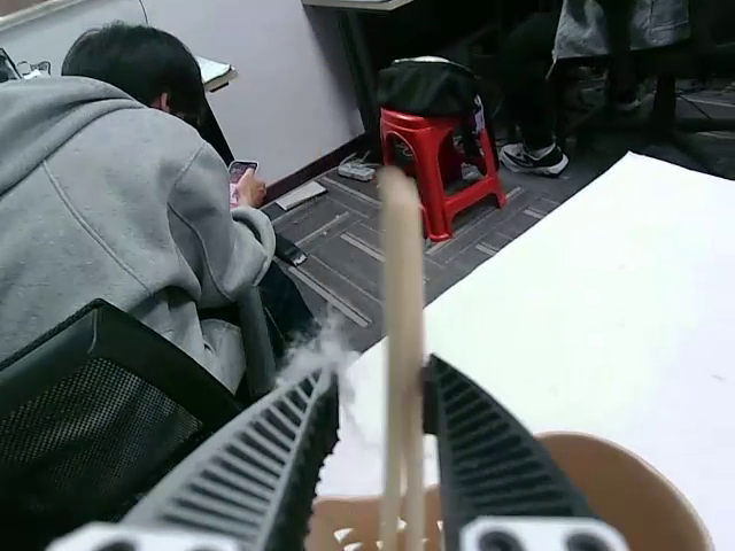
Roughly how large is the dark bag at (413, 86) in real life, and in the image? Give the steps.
Physical span ≈ 33.9 cm
Opposite edges: (378, 86), (479, 86)
Apparent span = 479 - 378 = 101 px
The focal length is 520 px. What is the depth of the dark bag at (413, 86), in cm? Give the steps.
Depth = focal length * physical span / apparent span = 520 * 33.9 / 101 = 174.5 cm
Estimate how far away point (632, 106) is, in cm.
201.0
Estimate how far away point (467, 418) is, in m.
0.10
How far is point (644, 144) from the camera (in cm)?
192.2
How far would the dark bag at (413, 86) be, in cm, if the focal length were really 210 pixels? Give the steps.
Depth = focal length * physical span / apparent span = 210 * 33.9 / 101 = 70.5 cm
